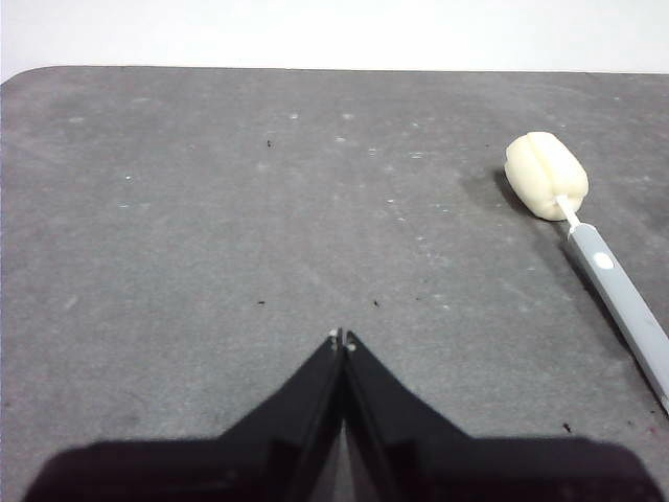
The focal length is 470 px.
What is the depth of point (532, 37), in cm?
71.6
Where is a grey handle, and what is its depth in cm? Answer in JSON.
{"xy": [638, 323], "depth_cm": 27.9}
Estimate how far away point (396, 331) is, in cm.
28.5
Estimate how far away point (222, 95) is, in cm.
59.9
